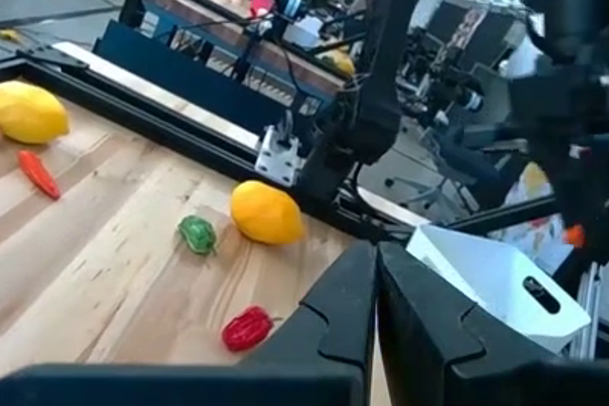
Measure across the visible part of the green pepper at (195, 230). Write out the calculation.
Actual size ≈ 3.9 cm
Endpoints: (187, 216), (209, 252)
Size in pixels = √((209 - 187)² + (252 - 216)²) = 42 px
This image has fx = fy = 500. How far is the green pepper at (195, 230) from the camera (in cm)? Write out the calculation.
Depth = focal length · actual size / size in pixels = 500 · 3.9 / 42 = 46.4 cm
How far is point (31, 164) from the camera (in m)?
0.414
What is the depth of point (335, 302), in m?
0.073
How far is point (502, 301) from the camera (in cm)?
59.5
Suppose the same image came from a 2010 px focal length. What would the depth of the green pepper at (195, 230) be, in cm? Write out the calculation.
Depth = focal length · actual size / size in pixels = 2010 · 3.9 / 42 = 186.6 cm
